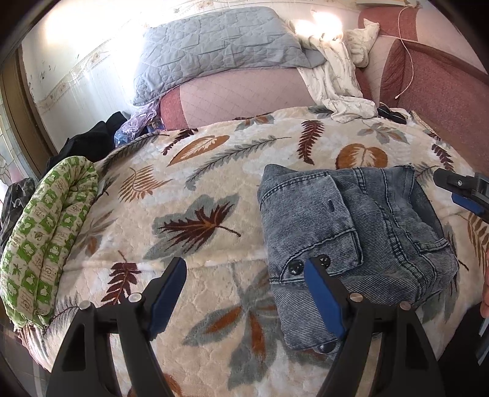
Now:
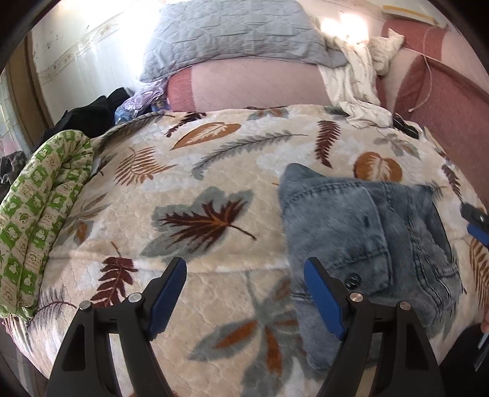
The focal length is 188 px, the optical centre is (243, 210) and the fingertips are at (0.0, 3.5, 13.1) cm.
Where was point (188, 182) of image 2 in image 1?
[182, 193]
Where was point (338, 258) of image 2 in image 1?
[306, 242]
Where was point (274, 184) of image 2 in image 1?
[257, 186]
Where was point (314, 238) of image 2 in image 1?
[284, 226]
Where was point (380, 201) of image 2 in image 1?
[348, 186]
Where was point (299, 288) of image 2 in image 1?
[273, 272]
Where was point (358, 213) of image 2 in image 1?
[322, 199]
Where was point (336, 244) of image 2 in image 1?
[304, 229]
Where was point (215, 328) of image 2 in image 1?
[206, 315]
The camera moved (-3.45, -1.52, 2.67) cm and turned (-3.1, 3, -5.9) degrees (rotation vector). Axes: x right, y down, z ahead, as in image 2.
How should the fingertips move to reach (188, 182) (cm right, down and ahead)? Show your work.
Match in image 1: (182, 193)
Lens distortion: small
Corrected for the turn = (182, 193) rotated by (3.1, -3, 5.9) degrees = (173, 175)
Parallax in x = 173 - 188 = -15 px
Pixels from centre = 173 - 243 = -70 px
Depth = (focal length · move right - pixels from centre · move ahead) / parallax = (188 · (-3.45) - (-70) · 2.67) / (-15) = (-648.6 - (-186.9)) / (-15) = -461.7 / (-15) = 30.8 cm
Right of the camera ≈ -9.5 cm
Down from the camera ≈ -4.8 cm
From the fingertips = (right, down, depth) - fingertips = (-9.5, -4.8, 30.8) - (0.0, 3.5, 13.1) = (-9.5, -8.3, 17.7) cm
Between the fingers? no
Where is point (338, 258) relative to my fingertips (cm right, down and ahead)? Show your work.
Match in image 1: (306, 242)
Lens distortion: too large to triangulate
Estimated depth ≈ 14.1 cm
Right of the camera ≈ 8.0 cm
Down from the camera ≈ 4.1 cm
From the fingertips = (right, down, depth) - fingertips = (8.0, 4.1, 14.1) - (0.0, 3.5, 13.1) = (8.0, 0.6, 1.0) cm
Between the fingers? no
